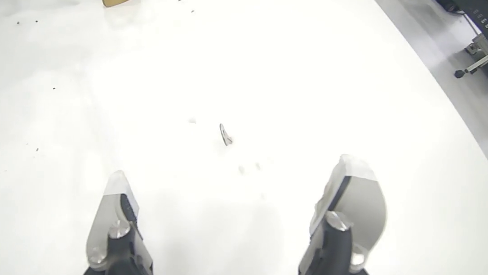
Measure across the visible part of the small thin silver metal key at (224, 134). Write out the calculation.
Physical size ~ 2.3 cm
Endpoints: (220, 123), (229, 144)
Size in pixels = sqrt((229 - 220)**2 + (144 - 123)**2) = 23 px
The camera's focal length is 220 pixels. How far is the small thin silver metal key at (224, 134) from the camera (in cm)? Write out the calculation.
Distance from the camera = focal length * physical size / size in pixels = 220 * 2.3 / 23 = 22.0 cm
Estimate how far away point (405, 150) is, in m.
0.250
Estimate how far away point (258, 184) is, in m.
0.195
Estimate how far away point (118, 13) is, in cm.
23.6
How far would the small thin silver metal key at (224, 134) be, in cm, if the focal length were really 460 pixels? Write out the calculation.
Distance from the camera = focal length * physical size / size in pixels = 460 * 2.3 / 23 = 46.0 cm
